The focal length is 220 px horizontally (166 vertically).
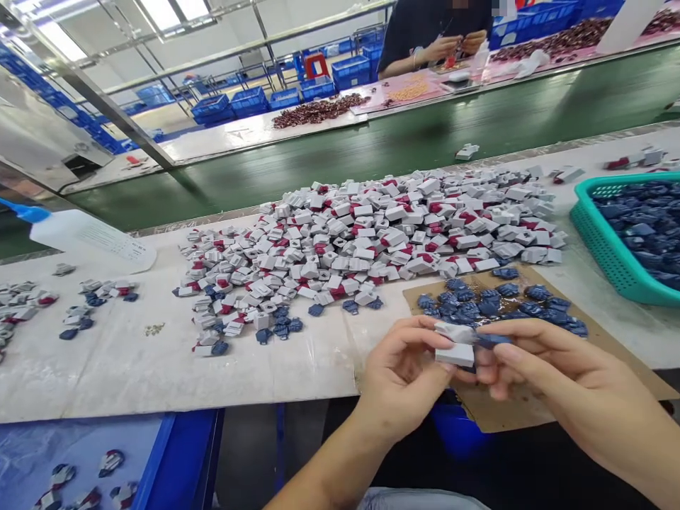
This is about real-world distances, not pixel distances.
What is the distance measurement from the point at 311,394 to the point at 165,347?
225 millimetres

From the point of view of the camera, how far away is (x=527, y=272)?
0.288 metres

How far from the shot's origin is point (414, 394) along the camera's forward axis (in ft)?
0.522

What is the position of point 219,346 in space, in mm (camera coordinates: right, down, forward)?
(-150, 152, 265)

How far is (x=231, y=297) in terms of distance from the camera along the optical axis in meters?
0.308

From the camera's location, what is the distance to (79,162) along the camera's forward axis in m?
0.990

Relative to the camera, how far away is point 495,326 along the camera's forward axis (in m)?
0.168

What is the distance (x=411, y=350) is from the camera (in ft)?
0.684

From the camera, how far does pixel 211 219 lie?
1.567 feet

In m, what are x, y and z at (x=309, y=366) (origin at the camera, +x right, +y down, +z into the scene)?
(-0.036, 0.168, 0.249)

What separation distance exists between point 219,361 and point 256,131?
3.264 feet

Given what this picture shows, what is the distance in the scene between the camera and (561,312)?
237mm

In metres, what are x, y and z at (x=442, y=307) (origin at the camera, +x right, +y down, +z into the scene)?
(0.114, 0.079, 0.262)

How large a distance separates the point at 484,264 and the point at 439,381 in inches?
7.64

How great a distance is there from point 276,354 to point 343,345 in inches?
3.27

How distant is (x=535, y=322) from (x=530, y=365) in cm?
3.8

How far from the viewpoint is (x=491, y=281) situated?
287 mm
